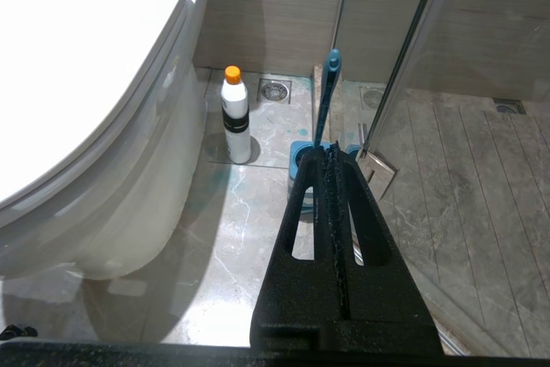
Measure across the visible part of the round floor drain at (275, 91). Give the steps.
Physical size ≈ 8.4 cm
Edges: (261, 89), (288, 94)
Size in the image = √((288 - 261)² + (94 - 89)²) = 27 px
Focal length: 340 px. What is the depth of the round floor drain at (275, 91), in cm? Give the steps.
Distance from the camera = focal length · physical size / size in the image = 340 · 8.4 / 27 = 105.8 cm
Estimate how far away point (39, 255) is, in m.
0.392
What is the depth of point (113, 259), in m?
0.655
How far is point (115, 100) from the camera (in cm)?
39.6
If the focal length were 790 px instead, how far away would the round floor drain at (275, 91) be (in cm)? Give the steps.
Distance from the camera = focal length · physical size / size in the image = 790 · 8.4 / 27 = 245.8 cm
